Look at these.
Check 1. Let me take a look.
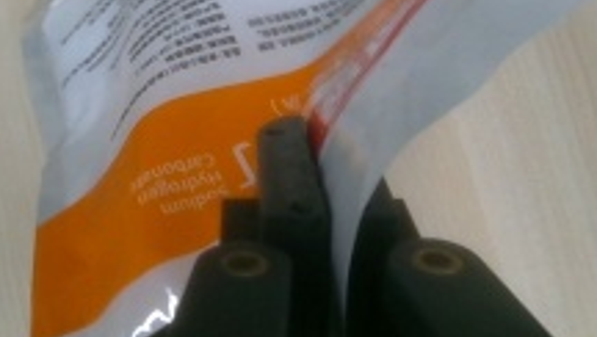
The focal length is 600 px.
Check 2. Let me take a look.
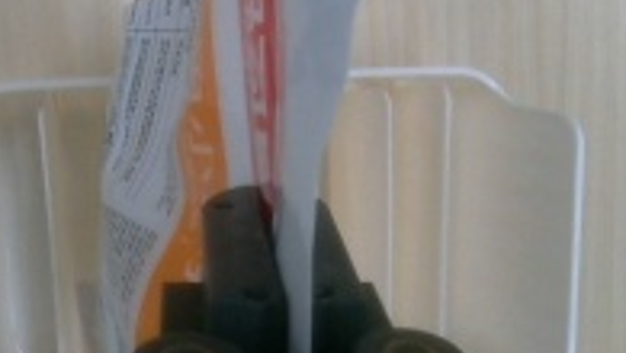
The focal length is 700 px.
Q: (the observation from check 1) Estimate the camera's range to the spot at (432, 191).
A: 8.8 in.
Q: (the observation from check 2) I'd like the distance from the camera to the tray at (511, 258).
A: 12.9 in.
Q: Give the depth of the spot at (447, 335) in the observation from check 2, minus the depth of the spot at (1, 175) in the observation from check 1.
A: 5.5 in.
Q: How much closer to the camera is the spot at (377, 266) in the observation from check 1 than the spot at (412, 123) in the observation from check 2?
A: 10.7 in.
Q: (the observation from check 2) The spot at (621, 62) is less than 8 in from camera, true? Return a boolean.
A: False
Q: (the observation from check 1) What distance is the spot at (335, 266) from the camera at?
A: 3.2 in.
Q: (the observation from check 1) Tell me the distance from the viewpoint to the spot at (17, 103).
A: 8.9 in.
